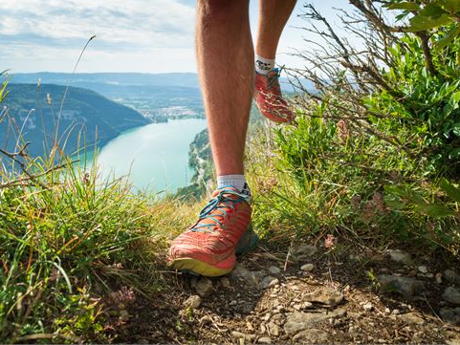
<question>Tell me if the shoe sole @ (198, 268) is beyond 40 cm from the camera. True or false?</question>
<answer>True</answer>
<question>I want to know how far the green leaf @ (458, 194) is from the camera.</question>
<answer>69.1 cm</answer>
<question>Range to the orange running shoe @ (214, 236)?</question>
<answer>94.2 cm</answer>
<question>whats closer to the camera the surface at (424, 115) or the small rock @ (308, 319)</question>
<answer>The small rock @ (308, 319)</answer>
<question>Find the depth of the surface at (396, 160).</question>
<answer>106.4 cm</answer>
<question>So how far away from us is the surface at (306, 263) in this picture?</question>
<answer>97.2 cm</answer>
